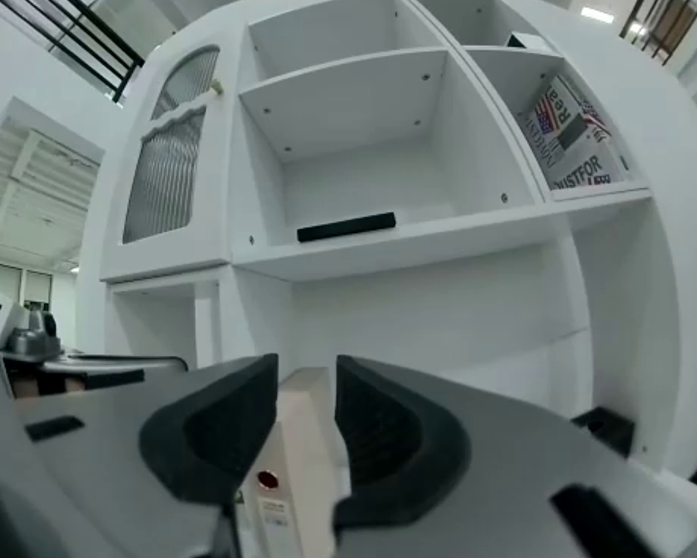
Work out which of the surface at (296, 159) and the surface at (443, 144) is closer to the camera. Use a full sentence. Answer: From the camera's viewpoint, the closer of the surface at (296, 159) and the surface at (443, 144) is the surface at (443, 144).
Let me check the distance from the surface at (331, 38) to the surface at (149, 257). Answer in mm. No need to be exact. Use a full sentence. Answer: From the surface at (331, 38) to the surface at (149, 257) it is 708 mm.
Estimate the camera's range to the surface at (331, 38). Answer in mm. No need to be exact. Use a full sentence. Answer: The surface at (331, 38) has a depth from the camera of 430 mm.
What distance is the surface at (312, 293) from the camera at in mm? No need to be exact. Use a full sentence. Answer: The distance from the camera to the surface at (312, 293) is 526 mm.
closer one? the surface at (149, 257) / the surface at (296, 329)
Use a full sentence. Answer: Between the surface at (149, 257) and the surface at (296, 329), the lens is nearest to the surface at (149, 257).
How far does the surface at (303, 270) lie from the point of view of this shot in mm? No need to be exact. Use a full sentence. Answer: Along the camera's viewing axis, the surface at (303, 270) is 371 mm out.
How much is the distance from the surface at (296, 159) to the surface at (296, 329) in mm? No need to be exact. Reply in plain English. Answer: Straight-line distance, the surface at (296, 159) to the surface at (296, 329): 429 mm.
